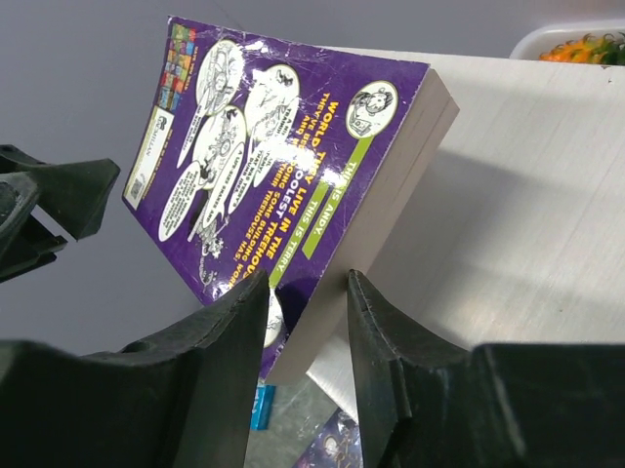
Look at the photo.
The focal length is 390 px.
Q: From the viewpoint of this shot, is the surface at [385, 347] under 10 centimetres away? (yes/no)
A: Yes
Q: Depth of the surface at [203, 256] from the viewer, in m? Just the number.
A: 0.190
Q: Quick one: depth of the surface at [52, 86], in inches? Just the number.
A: 22.4
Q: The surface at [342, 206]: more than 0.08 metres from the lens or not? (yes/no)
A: Yes
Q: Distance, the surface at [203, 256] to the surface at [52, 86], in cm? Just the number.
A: 56.2
